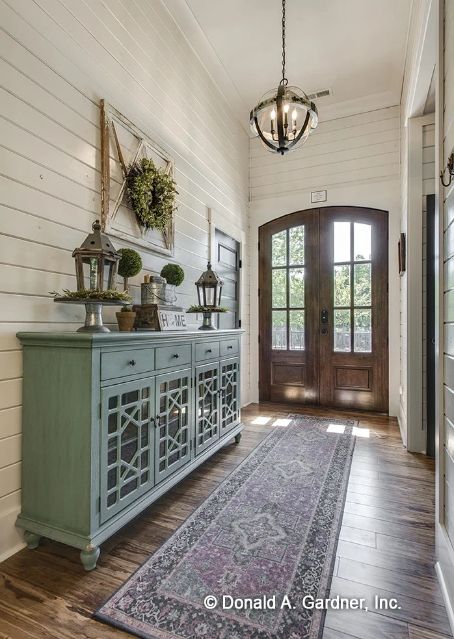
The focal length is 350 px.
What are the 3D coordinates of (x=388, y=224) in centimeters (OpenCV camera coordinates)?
(193, -113, 420)

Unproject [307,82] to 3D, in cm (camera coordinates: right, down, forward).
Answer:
(92, -268, 398)

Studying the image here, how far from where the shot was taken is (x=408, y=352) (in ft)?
10.2

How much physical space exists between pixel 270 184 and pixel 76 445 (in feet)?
14.0

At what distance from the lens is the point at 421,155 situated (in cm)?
304

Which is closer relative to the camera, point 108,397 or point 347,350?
point 108,397

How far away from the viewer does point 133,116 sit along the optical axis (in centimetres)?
250

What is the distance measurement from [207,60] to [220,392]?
3.27 metres

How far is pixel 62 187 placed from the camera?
1.91 meters

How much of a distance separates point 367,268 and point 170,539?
3.69 m

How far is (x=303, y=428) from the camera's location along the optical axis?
3604 mm

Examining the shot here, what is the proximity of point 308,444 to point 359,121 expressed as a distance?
12.8ft

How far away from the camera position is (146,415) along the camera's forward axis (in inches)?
73.8

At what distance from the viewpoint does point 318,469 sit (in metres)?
2.60

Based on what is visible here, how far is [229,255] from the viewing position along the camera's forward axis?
4.38 m

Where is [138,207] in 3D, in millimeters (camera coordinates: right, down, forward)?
(-619, -790, 2471)

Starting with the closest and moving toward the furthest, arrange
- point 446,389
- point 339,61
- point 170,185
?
point 446,389
point 170,185
point 339,61

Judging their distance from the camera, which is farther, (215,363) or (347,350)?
(347,350)

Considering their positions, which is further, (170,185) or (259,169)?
(259,169)

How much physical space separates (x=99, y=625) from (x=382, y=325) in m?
3.91

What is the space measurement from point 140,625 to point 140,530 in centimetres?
62

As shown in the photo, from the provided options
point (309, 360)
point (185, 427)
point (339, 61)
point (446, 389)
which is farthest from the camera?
point (309, 360)

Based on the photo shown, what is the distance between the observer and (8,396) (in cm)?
163
